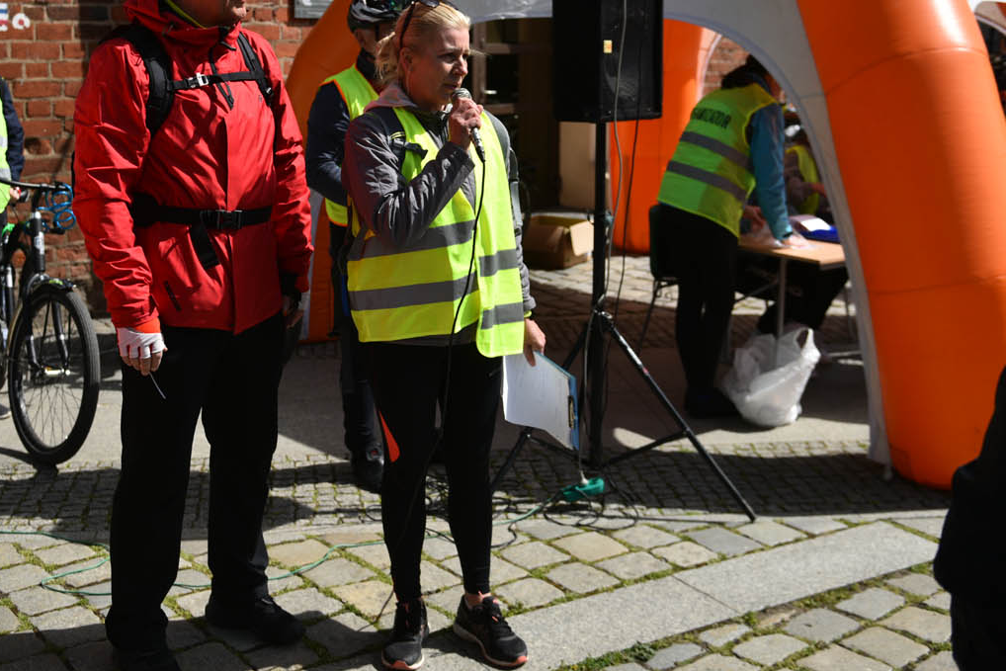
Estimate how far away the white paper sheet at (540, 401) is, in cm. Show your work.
Edges: (505, 357), (576, 449)
Physical span ≈ 34.5 cm
Span in the image = √((576 - 505)² + (449 - 357)²) = 116 px
Focal length ≈ 1170 px
Distance = focal length · physical span / span in the image = 1170 · 34.5 / 116 = 348.0 cm
